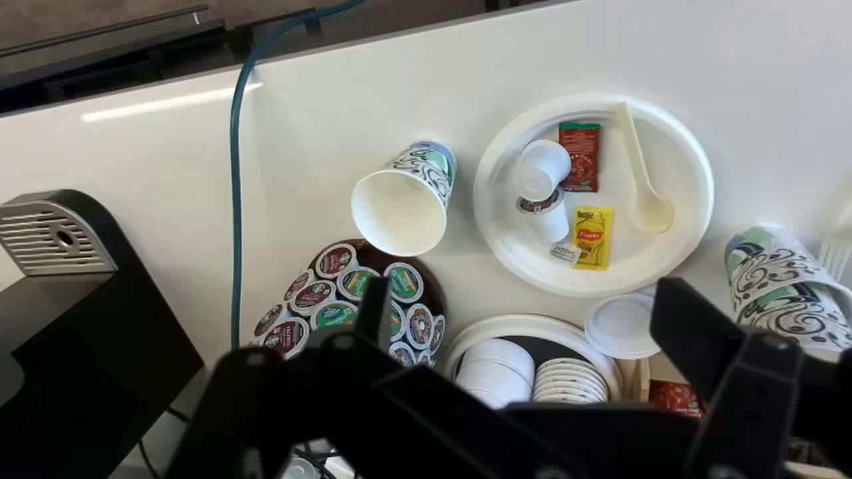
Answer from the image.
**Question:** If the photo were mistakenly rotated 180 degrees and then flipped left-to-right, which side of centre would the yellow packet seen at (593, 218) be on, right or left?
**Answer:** right

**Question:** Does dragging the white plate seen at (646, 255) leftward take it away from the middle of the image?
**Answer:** no

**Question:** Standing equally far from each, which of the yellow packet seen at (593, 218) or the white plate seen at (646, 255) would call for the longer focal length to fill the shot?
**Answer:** the yellow packet

